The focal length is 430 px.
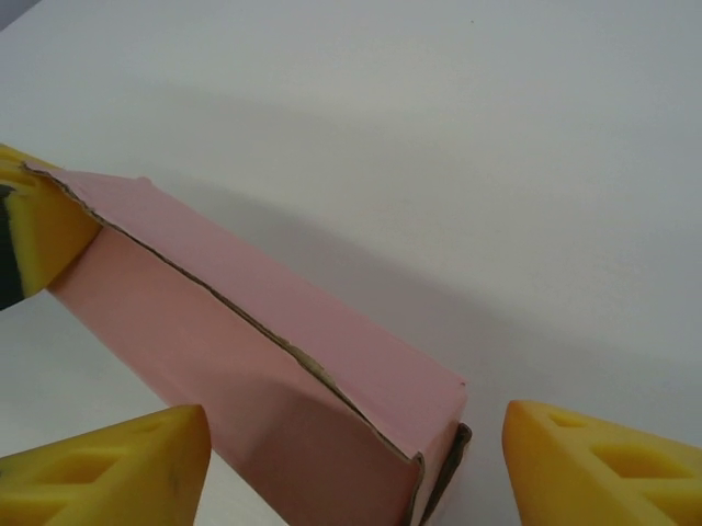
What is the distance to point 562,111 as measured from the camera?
0.28 metres

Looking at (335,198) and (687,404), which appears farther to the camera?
(335,198)

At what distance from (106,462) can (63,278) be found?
0.318 feet

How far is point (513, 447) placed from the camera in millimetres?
89

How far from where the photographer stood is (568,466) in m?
0.07

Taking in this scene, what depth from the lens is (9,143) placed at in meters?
0.39

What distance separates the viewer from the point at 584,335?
0.669 ft

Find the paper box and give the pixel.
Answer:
(274,362)

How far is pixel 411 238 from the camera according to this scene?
9.93 inches

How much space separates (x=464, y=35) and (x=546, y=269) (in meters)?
0.22

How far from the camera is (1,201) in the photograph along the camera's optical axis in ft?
0.41

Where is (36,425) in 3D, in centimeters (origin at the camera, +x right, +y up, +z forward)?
(-17.5, -9.0, 23.4)

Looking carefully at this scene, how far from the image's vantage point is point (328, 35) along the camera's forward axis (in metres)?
0.38

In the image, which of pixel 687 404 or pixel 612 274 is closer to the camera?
pixel 687 404

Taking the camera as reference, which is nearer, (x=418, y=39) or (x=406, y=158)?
(x=406, y=158)

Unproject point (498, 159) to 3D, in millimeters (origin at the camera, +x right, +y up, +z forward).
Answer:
(92, 65, 271)

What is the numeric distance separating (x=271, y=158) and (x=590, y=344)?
9.24 inches
